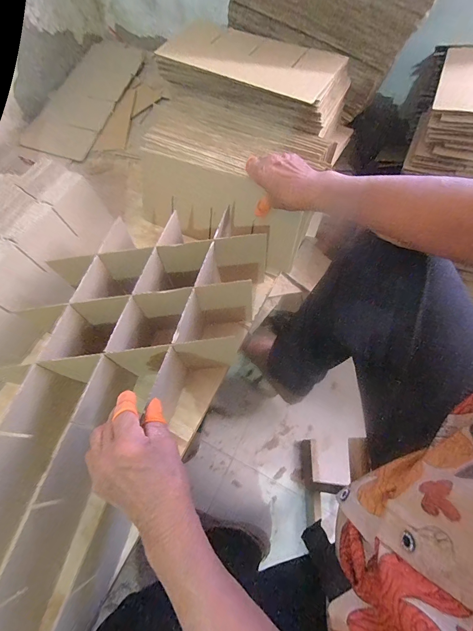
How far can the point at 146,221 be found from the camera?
626 mm

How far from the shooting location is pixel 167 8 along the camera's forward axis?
2.422ft

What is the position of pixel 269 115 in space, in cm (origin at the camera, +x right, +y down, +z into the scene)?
(5.8, -35.3, 54.7)

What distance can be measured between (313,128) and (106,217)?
1.298 feet

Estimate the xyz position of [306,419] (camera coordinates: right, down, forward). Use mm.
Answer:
(180, 265, 790)

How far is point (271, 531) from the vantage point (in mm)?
671

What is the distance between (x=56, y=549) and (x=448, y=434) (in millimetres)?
446

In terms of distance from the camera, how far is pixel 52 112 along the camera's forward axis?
0.748 m

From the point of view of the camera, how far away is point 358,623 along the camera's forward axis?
0.234 m

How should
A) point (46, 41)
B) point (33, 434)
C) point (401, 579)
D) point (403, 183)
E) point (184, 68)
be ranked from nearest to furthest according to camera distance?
point (401, 579)
point (403, 183)
point (33, 434)
point (184, 68)
point (46, 41)

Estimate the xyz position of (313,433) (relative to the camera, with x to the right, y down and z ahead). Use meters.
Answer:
(0.191, 0.294, 0.770)

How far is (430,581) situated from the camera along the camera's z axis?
210 mm

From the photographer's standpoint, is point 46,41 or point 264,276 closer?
point 264,276

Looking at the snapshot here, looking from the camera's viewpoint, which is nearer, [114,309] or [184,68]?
[114,309]

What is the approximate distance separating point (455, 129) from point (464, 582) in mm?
598

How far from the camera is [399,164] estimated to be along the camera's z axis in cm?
67.1

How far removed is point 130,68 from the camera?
77.8cm

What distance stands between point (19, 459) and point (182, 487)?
0.253 metres

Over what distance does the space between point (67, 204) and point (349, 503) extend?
56.7 centimetres

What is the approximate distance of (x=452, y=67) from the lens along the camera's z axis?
50.3cm

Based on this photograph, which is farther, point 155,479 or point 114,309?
point 114,309

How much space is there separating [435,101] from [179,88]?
1.485 feet

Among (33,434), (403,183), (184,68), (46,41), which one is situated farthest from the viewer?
(46,41)
